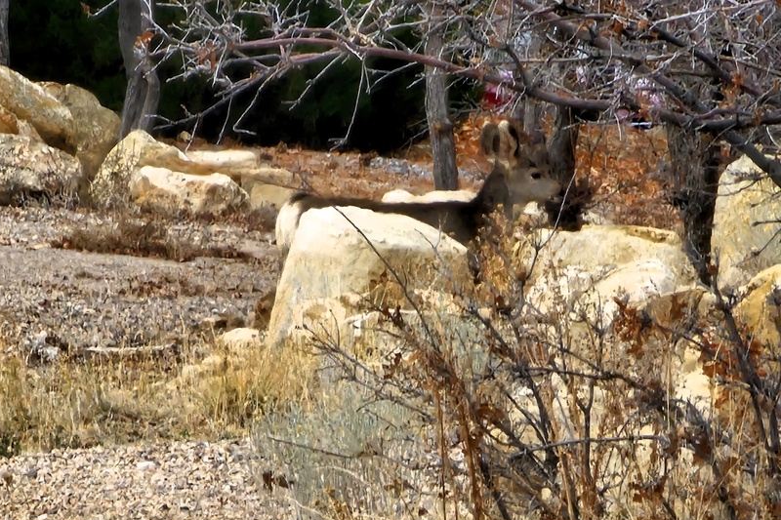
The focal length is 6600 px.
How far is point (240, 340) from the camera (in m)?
27.350
